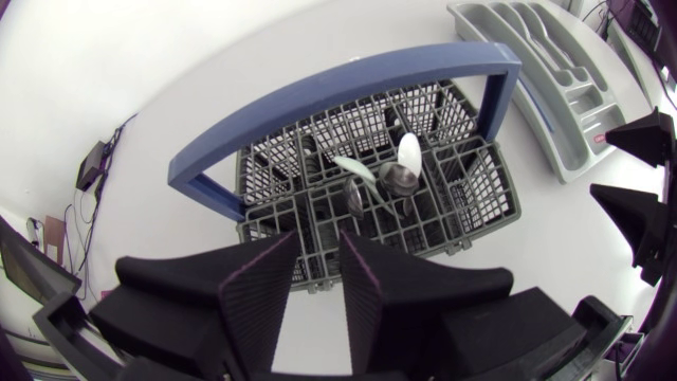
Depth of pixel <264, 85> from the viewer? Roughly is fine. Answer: 17in
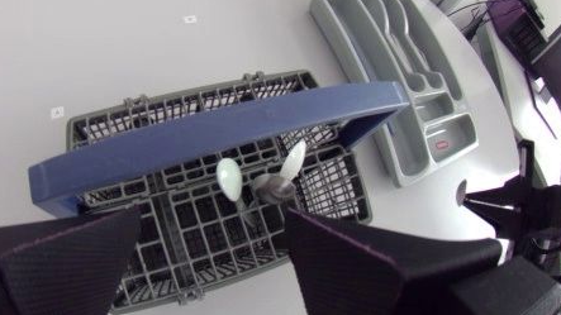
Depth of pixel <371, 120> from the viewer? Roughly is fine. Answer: 8in
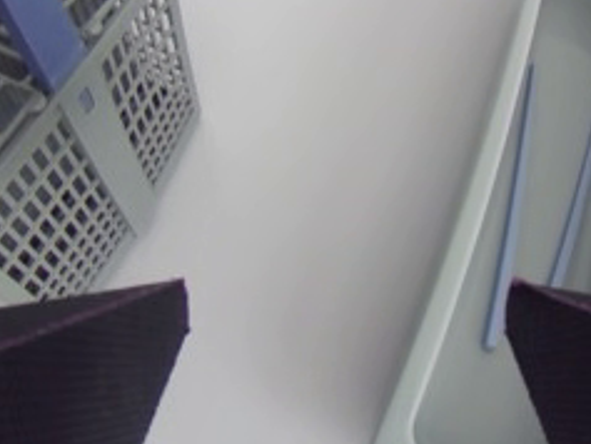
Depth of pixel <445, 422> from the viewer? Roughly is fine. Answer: 9in
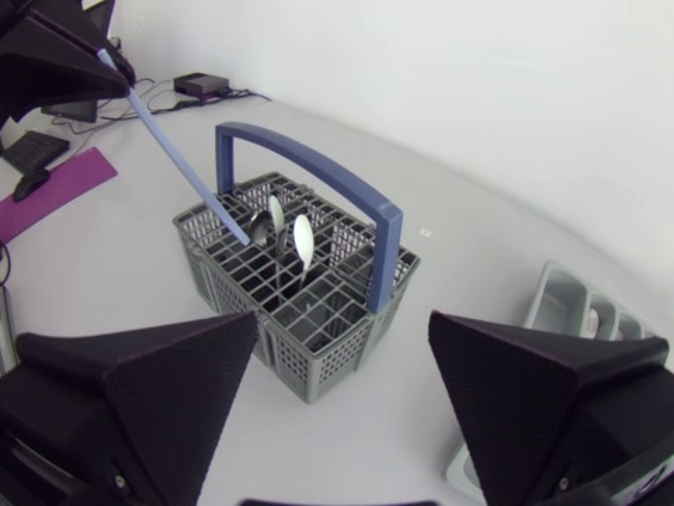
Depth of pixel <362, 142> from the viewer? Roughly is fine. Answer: 30in
